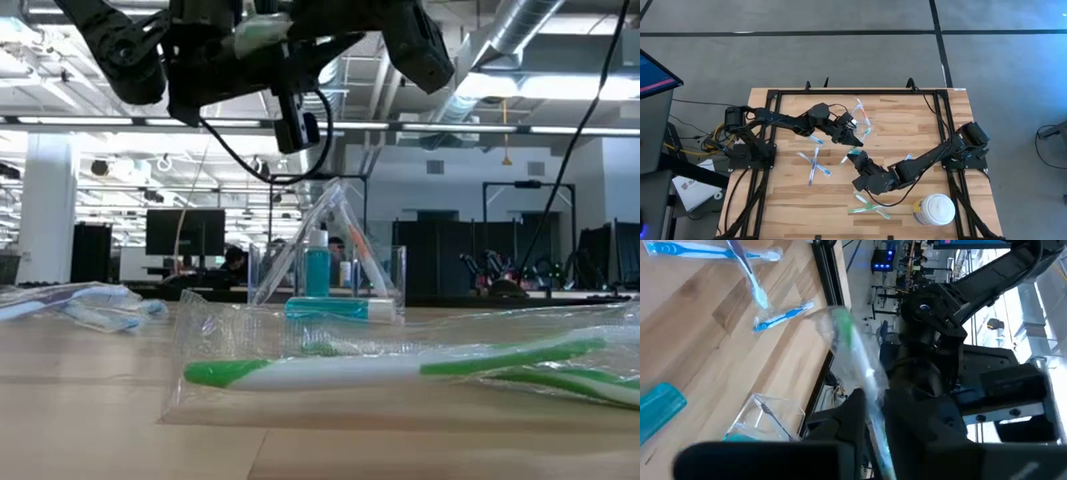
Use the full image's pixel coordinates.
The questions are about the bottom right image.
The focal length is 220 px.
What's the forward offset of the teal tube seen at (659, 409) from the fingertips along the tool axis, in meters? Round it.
0.08 meters
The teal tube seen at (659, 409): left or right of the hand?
left
